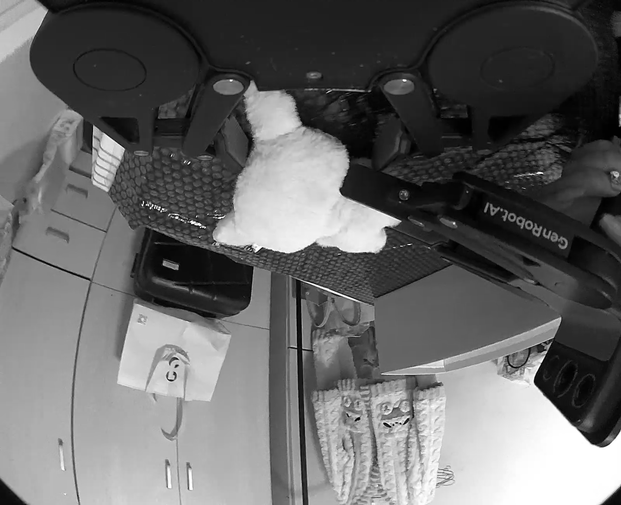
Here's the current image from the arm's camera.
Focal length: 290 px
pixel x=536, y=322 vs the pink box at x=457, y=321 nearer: Pixel x=536, y=322.
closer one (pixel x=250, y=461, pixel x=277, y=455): Pixel x=250, y=461.
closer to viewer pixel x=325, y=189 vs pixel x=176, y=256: Pixel x=325, y=189.
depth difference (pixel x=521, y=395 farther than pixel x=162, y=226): 831mm.
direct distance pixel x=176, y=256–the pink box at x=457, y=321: 707mm.
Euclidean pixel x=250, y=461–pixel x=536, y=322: 1010mm.
